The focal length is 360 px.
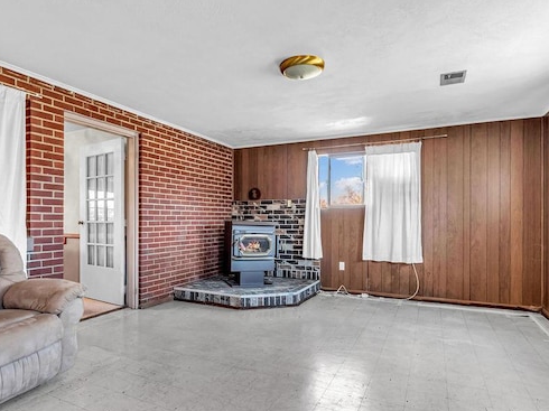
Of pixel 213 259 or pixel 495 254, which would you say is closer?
pixel 495 254

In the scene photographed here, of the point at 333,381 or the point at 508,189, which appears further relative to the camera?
the point at 508,189

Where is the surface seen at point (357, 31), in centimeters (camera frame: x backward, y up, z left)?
(-246, 111, -53)

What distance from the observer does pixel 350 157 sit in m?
5.35

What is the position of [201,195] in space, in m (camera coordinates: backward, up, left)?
(-5.23, 0.14, 1.08)

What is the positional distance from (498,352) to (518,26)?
2.37m

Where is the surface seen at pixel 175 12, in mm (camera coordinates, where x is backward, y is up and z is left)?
(-2163, 1129, 590)

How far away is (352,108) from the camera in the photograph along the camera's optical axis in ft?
13.2

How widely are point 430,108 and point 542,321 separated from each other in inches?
99.3

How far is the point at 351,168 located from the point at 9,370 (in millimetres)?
4551

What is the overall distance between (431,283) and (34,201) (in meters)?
4.61

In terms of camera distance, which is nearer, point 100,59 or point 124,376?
point 124,376

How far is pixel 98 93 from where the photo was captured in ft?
11.4

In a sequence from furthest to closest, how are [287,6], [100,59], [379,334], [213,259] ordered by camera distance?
1. [213,259]
2. [379,334]
3. [100,59]
4. [287,6]

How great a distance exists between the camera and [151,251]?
424 centimetres

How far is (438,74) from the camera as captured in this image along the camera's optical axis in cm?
319

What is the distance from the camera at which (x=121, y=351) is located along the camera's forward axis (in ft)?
8.97

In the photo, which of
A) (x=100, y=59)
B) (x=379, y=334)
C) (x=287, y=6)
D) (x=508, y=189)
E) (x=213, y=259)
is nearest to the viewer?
(x=287, y=6)

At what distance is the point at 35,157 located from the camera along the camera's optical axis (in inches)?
116

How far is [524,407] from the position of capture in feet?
6.91

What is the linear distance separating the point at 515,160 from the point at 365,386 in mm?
3605

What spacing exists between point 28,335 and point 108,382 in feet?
1.94

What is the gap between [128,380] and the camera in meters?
2.23
